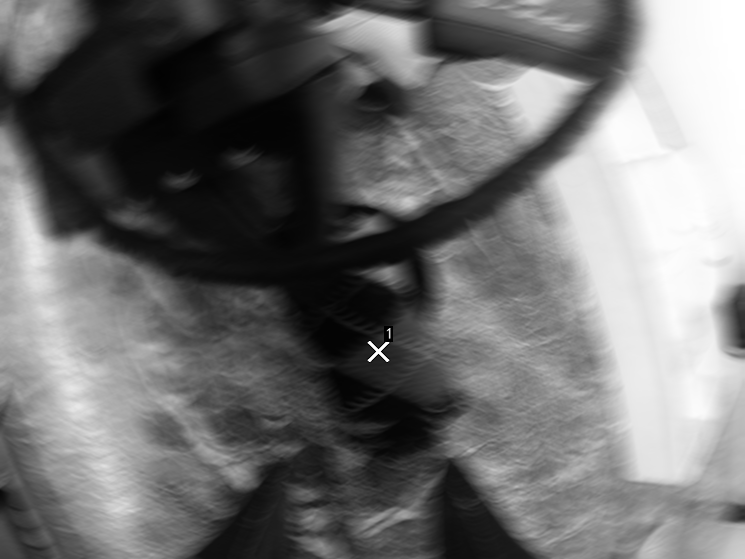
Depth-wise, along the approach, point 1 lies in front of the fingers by 1.8 inches.
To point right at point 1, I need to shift 0.2 inches to the right and 0.3 inches up.
